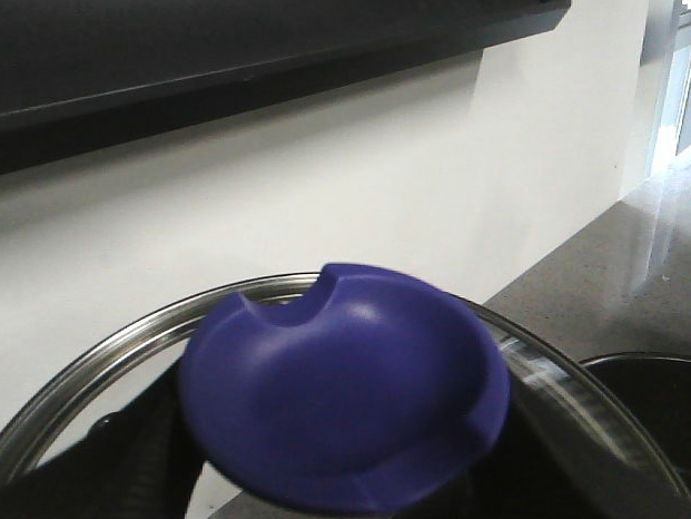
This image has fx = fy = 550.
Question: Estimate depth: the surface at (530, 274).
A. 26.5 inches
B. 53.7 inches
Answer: A

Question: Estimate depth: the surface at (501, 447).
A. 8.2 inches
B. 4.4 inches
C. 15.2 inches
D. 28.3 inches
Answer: B

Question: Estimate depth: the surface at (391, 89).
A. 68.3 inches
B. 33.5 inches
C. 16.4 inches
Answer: C

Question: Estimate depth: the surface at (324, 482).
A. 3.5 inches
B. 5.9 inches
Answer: A

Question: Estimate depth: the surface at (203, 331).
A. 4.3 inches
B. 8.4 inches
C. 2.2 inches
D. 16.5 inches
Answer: A

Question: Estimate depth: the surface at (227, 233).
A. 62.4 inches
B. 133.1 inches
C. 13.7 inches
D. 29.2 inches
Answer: C

